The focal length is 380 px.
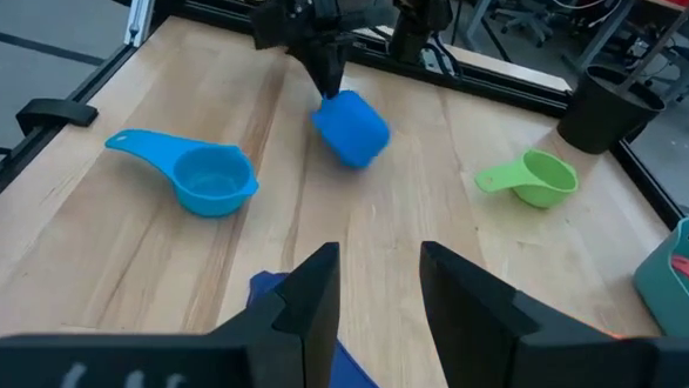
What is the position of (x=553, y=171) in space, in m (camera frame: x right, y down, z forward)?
(0.258, -0.028, 0.468)

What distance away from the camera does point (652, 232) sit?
0.487 metres

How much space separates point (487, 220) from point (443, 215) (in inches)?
2.18

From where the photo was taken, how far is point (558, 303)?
14.19 inches

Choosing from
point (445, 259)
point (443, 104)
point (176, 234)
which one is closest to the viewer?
point (445, 259)

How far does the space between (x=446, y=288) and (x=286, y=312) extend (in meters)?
0.038

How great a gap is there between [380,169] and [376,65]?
0.242 metres

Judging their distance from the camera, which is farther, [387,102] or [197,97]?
[387,102]

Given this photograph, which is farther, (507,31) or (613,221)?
(507,31)

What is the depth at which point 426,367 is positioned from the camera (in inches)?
11.19

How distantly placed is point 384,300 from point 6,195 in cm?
30.8

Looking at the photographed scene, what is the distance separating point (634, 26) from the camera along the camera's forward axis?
3.104m

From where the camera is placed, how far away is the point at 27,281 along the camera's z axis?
25.0cm

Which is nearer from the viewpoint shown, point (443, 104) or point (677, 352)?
point (677, 352)

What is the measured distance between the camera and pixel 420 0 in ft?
1.730

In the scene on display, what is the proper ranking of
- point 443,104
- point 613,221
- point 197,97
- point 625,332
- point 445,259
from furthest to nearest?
point 443,104 > point 613,221 > point 197,97 > point 625,332 > point 445,259

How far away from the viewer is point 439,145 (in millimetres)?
497

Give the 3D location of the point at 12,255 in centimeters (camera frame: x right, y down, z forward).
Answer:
(-23.1, 4.3, 25.9)

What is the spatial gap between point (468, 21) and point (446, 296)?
3.705 metres

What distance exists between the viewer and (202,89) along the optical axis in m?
0.447

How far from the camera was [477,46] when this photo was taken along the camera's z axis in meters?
3.127

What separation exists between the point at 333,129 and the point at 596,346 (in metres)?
0.357

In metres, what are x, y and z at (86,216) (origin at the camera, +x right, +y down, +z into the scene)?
(-0.203, 0.018, 0.294)
